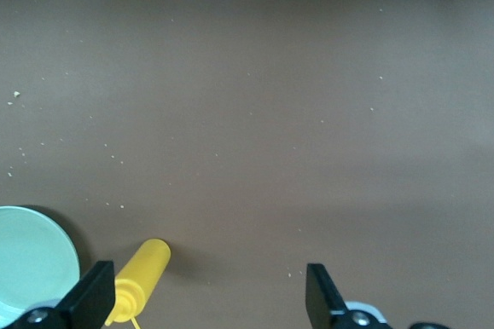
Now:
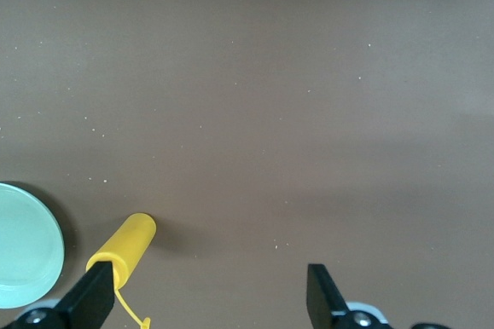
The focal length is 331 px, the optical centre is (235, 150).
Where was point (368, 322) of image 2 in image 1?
on the gripper
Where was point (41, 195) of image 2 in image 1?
[59, 219]
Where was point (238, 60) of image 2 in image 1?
[254, 91]
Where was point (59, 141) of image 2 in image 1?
[79, 167]
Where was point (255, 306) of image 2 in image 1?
out of view
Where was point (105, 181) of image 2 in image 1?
[122, 206]
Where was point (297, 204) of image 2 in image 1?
[310, 233]
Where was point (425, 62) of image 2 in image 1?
[436, 94]
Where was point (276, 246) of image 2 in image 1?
[289, 274]
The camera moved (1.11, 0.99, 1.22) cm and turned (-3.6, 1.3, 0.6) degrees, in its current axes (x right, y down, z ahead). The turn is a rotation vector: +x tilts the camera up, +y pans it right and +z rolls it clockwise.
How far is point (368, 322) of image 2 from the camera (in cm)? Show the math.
Match in image 1: it moves with the camera, so can't triangulate
Depth ≈ 10.1 cm
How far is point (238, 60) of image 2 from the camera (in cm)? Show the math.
Match in image 1: (254, 91)
Lens distortion: small
With the camera's turn undone = (254, 91) rotated by (3.6, -1.3, -0.6) degrees = (246, 69)
Shift in y = 69 - 60 = 9 px, too small to triangulate
Depth ≈ 45.6 cm
